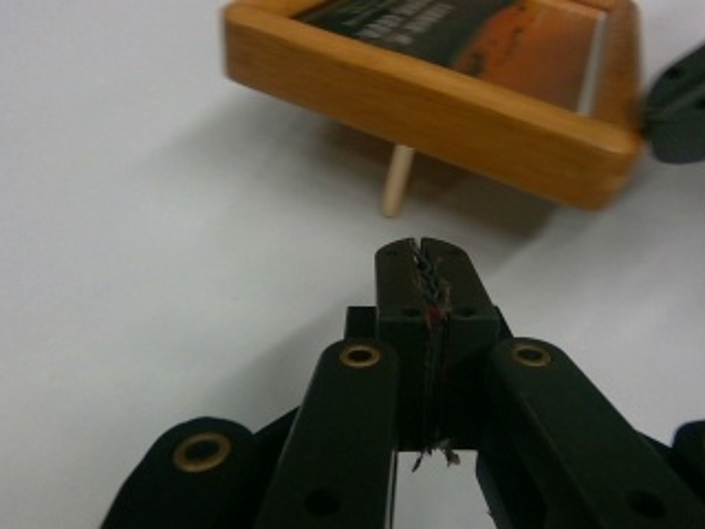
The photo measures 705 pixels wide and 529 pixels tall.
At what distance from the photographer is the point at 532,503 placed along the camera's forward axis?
0.062m

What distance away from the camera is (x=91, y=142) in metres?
0.191

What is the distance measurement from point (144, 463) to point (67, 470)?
8.9cm

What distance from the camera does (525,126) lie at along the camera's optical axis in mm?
114

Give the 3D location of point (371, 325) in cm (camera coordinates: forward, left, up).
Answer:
(8.8, -0.4, -1.1)

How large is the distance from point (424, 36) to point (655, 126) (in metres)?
0.081

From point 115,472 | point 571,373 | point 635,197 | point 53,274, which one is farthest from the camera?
point 635,197

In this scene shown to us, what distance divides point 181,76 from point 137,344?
5.10 inches

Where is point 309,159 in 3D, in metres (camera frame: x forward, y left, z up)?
(0.190, 0.017, 0.041)

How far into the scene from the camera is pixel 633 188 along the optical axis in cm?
18.7

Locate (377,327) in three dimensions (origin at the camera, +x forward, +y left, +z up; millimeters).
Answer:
(78, -4, -10)

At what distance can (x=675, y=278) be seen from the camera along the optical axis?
164mm

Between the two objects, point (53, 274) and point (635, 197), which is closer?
point (53, 274)

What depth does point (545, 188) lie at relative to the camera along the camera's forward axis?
0.120 meters

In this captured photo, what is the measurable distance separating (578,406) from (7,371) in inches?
5.96

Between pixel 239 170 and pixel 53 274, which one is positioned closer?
pixel 53 274

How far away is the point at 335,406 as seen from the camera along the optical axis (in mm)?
62

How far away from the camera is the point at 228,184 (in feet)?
0.595

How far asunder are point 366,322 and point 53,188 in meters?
0.148

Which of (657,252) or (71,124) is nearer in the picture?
(657,252)

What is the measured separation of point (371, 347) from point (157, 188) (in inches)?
5.32

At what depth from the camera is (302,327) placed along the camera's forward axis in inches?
5.91

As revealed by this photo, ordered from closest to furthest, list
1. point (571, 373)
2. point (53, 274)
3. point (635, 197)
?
point (571, 373)
point (53, 274)
point (635, 197)
